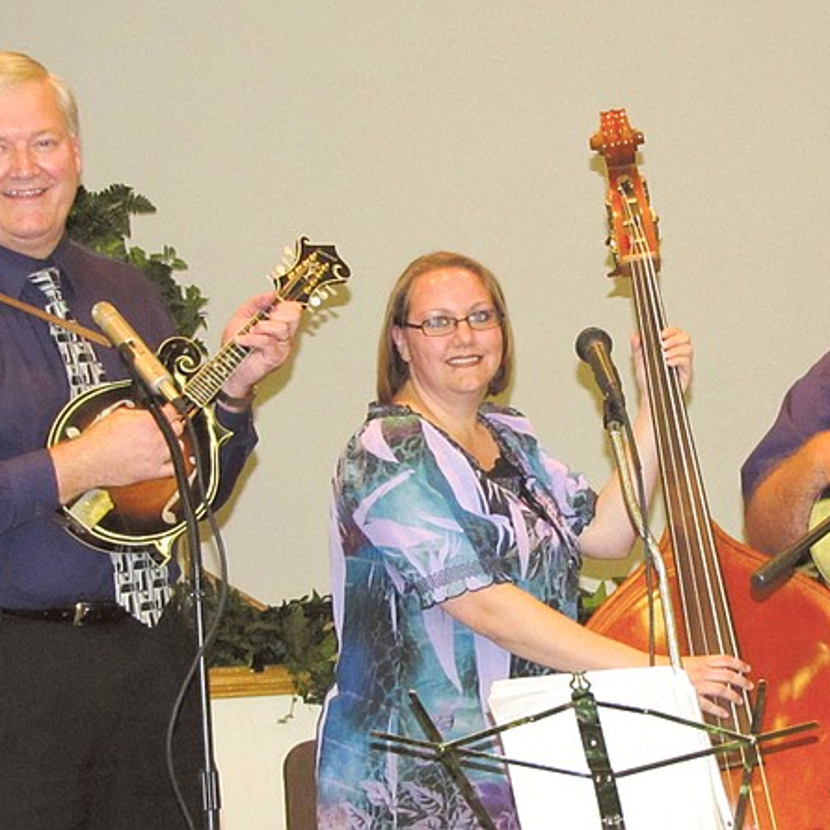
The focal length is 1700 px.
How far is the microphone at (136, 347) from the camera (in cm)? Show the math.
Edge pixels: (97, 302), (172, 401)
True span parallel to the image plane ≈ 18.2 cm
Span in pixels = √((172 − 97)² + (401 − 302)²) = 124 px
Distance from the camera = focal length × true span ÷ span in pixels = 1700 × 18.2 ÷ 124 = 249.5 cm
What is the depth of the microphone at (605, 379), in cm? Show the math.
Edge pixels: (586, 328), (623, 425)
True span parallel to the image plane ≈ 16.2 cm
Span in pixels = √((623 − 586)² + (425 − 328)²) = 104 px
Distance from the camera = focal length × true span ÷ span in pixels = 1700 × 16.2 ÷ 104 = 264.8 cm
